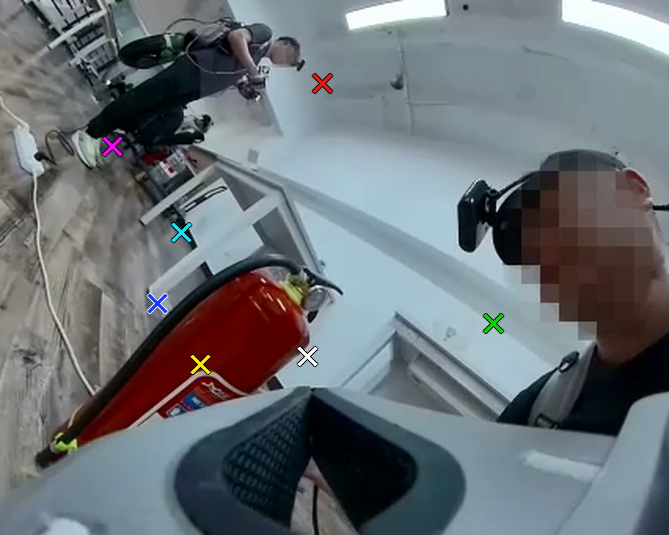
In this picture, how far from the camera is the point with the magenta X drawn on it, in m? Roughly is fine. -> 1.8 metres
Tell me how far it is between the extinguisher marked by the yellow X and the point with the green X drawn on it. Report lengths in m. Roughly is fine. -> 1.6 metres
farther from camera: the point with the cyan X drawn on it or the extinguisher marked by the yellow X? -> the point with the cyan X drawn on it
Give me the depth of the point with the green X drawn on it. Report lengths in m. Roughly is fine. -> 1.3 metres
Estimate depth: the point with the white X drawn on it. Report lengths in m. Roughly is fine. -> 1.5 metres
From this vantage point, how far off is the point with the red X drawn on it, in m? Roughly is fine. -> 3.3 metres
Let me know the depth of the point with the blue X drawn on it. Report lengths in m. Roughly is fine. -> 0.8 metres
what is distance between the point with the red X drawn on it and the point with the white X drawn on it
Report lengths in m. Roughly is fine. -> 4.0 metres
